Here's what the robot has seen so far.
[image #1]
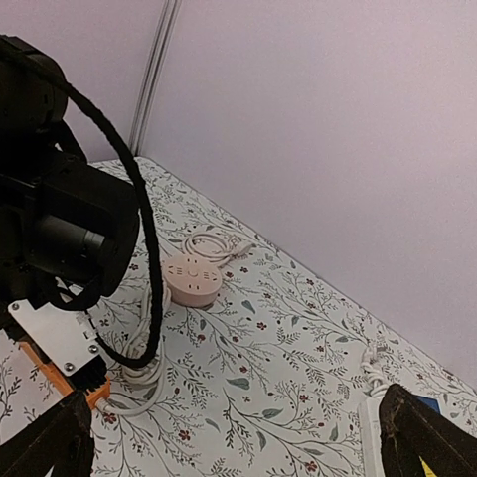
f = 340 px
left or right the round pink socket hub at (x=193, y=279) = left
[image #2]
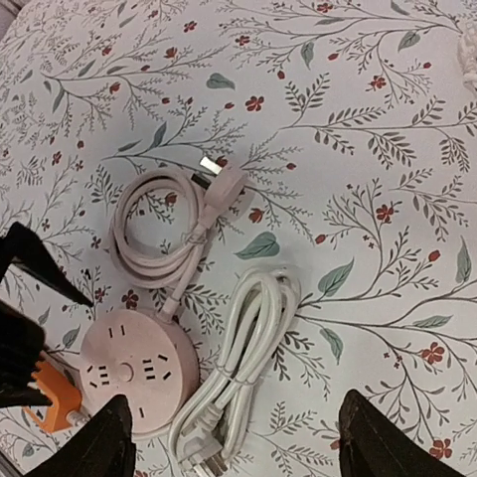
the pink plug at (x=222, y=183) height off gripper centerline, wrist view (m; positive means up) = 0.016
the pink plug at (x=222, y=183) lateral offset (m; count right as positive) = -0.007
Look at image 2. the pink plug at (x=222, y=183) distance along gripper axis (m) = 0.188
